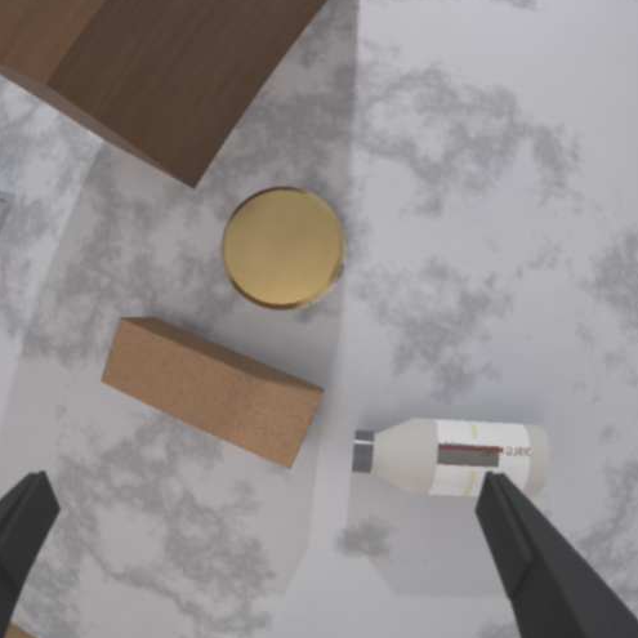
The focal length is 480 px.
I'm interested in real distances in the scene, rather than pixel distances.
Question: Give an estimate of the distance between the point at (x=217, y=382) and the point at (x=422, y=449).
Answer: 13.8 cm

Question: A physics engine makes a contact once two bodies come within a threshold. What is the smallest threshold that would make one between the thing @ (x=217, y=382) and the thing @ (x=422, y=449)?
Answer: 3.0 cm

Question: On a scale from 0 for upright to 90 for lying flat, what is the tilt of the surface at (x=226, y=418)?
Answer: 90 degrees

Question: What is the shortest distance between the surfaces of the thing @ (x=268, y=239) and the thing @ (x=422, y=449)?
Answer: 9.1 cm

